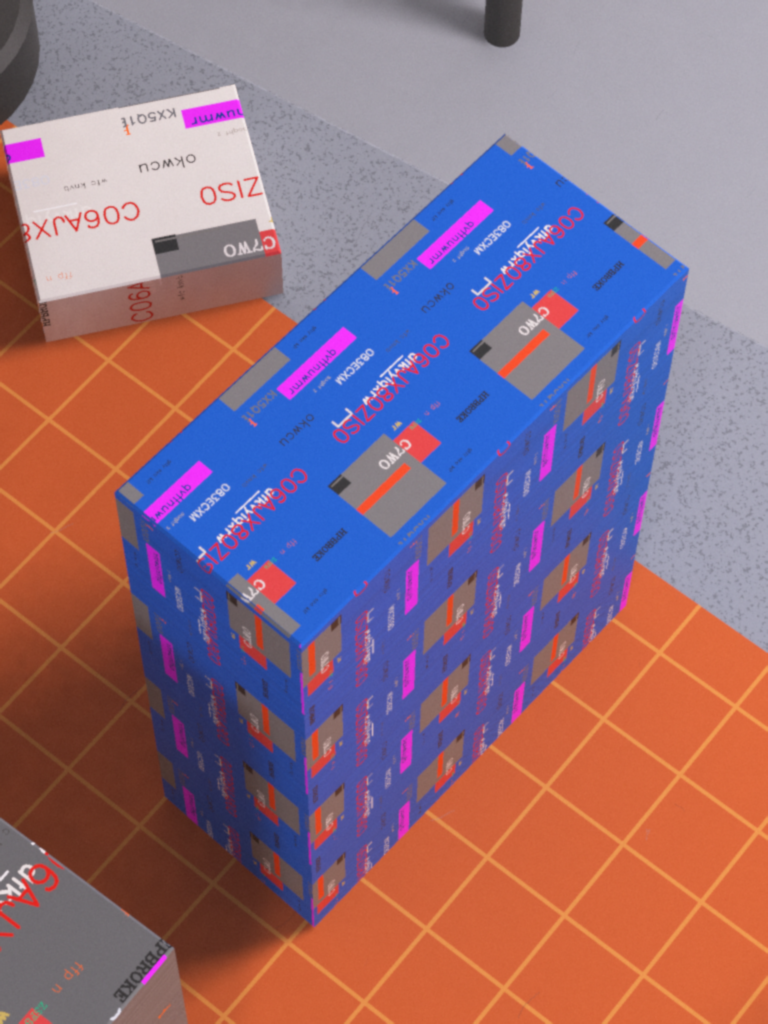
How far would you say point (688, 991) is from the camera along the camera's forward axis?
87.8 cm

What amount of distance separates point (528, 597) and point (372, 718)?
0.075 metres

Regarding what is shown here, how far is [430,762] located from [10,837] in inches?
7.49

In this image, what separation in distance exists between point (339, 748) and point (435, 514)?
0.095 meters

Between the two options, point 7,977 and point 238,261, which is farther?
point 238,261

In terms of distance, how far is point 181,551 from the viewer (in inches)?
28.26

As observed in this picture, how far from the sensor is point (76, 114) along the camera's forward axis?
3.404 feet

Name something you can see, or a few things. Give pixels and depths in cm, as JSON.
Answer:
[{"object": "box", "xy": [400, 522], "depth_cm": 71.9}]

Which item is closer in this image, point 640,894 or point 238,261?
point 640,894

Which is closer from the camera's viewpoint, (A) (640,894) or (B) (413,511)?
(B) (413,511)

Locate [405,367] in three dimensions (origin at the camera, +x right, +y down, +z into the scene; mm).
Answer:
(6, -39, 741)

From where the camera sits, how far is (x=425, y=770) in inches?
34.35

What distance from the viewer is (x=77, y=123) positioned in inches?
39.43

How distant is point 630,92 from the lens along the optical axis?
82.88 inches

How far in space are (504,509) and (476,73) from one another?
4.558 feet

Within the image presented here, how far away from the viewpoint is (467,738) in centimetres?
88.8

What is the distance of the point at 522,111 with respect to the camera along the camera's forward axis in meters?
2.096

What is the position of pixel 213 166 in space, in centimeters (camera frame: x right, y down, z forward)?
(-6.1, -12.3, 99.3)
